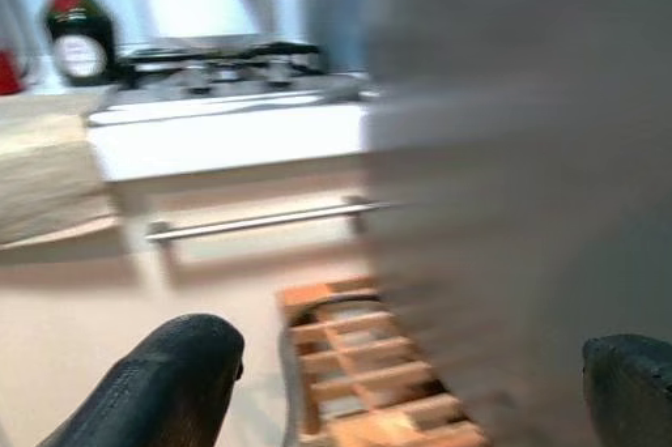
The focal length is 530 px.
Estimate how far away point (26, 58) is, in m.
0.818
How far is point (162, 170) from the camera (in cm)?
44.2
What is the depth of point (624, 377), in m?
0.085
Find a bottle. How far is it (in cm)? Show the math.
Position in the image: (79, 66)
Edge pixels: (52, 40), (113, 34)
Size in pixels = √((113 - 52)² + (40 - 34)²) = 61 px
Real size ≈ 8.8 cm
Depth = focal length · real size / size in pixels = 530 · 8.8 / 61 = 76.5 cm
